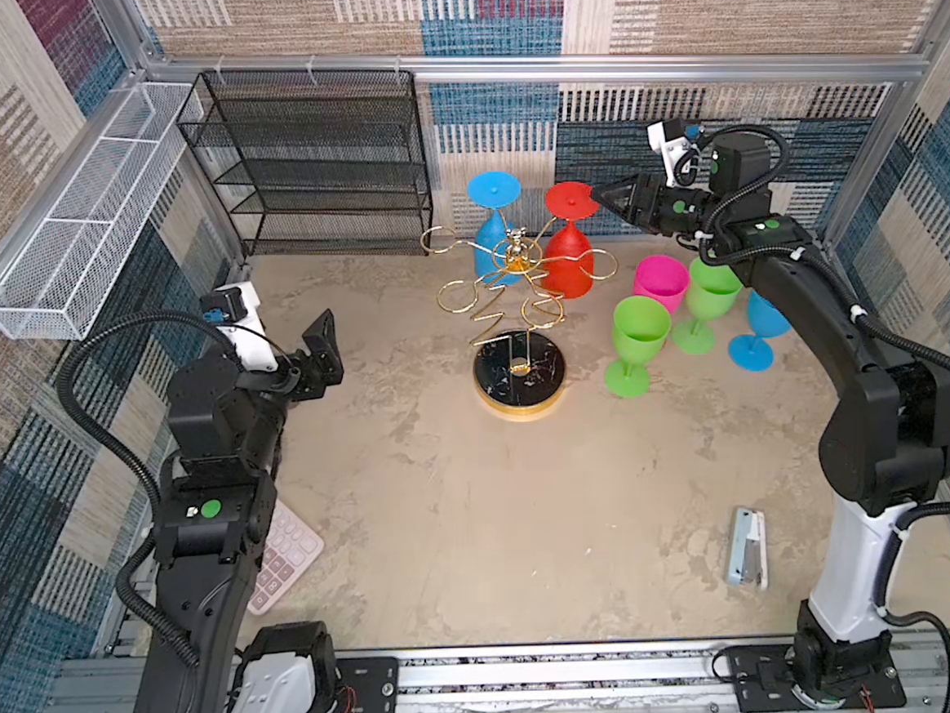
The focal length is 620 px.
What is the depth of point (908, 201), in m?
1.029
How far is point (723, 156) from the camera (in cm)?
70.2
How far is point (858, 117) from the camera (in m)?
1.068
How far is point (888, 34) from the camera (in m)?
0.950
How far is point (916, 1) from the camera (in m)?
0.907
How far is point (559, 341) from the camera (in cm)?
107.5
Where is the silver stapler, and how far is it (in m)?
(749, 531), 0.846 m
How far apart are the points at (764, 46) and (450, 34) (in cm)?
48.8
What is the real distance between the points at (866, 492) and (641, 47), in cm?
71.5
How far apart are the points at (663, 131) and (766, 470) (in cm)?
52.4
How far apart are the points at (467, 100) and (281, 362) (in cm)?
59.5
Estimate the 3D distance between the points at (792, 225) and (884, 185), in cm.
55.6
